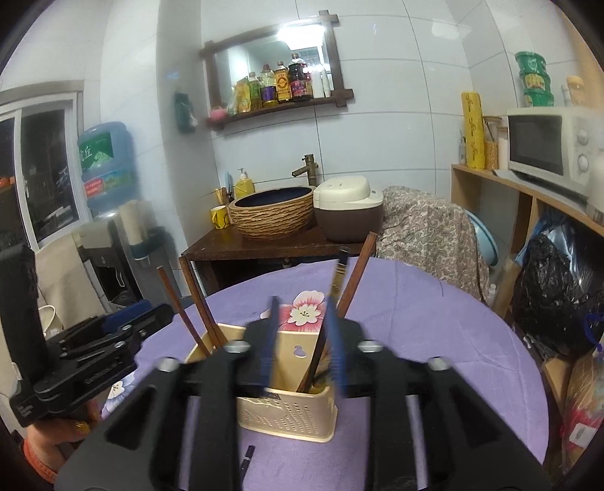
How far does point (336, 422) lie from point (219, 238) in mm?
909

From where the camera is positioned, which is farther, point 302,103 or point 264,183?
point 264,183

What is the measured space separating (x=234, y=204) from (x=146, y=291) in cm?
56.2

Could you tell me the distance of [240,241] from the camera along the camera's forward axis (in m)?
0.926

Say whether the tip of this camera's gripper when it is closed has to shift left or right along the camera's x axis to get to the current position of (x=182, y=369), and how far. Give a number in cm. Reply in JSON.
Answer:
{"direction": "left", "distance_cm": 4.3}

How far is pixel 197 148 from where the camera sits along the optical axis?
1.027 metres

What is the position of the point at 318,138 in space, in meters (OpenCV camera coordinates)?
(0.075, -0.516, 1.061)

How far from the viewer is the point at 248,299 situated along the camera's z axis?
0.529 m

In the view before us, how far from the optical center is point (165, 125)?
780 millimetres

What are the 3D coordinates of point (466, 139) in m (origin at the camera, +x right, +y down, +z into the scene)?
(0.741, -0.472, 0.782)

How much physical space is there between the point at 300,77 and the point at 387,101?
430 mm

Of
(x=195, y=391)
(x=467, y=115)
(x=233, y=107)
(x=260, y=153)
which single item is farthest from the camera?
(x=260, y=153)

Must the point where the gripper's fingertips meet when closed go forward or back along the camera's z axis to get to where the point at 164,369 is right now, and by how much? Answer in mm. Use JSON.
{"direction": "back", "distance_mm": 68}

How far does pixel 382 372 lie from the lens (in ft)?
0.203

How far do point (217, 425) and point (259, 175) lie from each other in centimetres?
123.0

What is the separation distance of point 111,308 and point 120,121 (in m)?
0.935

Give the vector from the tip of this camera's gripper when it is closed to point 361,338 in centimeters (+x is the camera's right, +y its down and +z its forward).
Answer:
(2.2, 0.2, -4.3)

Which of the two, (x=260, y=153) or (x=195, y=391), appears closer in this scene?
(x=195, y=391)

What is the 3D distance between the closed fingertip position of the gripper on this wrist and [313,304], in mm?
364

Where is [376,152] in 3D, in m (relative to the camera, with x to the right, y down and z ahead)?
(0.364, -0.447, 1.041)

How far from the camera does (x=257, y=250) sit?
0.828 m

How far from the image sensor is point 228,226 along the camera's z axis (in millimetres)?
1140

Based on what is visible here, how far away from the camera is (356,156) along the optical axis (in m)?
1.066

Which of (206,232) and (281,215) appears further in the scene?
(206,232)

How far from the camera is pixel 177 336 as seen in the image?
42.6 centimetres

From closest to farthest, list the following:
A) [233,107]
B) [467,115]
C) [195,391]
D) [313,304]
[195,391] → [313,304] → [467,115] → [233,107]

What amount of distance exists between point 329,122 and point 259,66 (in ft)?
1.634
